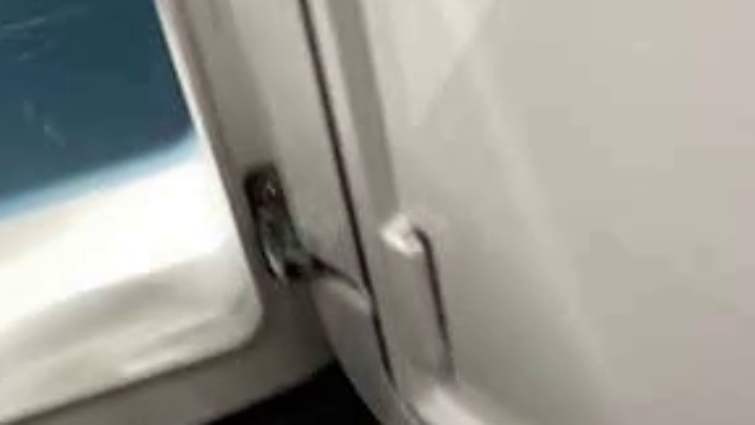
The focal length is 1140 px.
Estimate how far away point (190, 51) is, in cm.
26.3
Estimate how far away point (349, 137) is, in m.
0.230
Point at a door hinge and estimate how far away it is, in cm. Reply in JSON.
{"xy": [281, 247], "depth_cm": 27.9}
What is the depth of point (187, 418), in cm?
31.1
